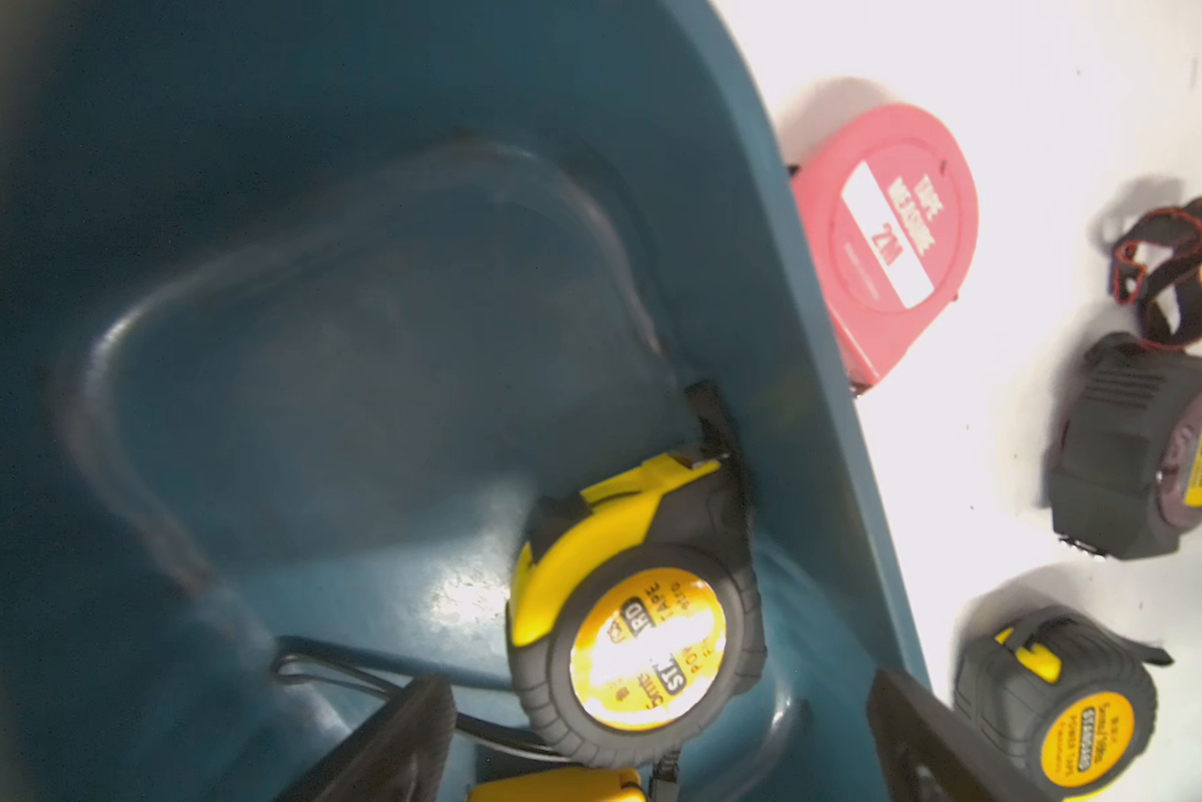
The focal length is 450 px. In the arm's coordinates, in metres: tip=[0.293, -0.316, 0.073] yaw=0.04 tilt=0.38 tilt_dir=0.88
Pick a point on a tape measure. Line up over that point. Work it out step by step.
Tape measure: at (634, 605)
Spot straight below the gripper: (604, 609)
Gap right in the picture ≈ 0.008 m
Gap up in the picture ≈ 0.000 m
Picture right, in the arm's axes = (cos(yaw), sin(yaw)) = (cos(0.04), sin(0.04)) = (0.999, 0.040)
Picture up, in the arm's axes = (-sin(yaw), cos(yaw)) = (-0.040, 0.999)
Move = gap right × picture right + gap up × picture up = 0.008 × (0.999, 0.040) + 0.000 × (-0.040, 0.999) = (0.008, 0.000) m
Goal = tip + move = (0.293, -0.316) + (0.008, 0.000) = (0.301, -0.316) m
Length of the move = √(0.008² + 0.000²) = 0.008 m
Lined up already (within 0.02 m)? 0.008 < 0.02, so yes
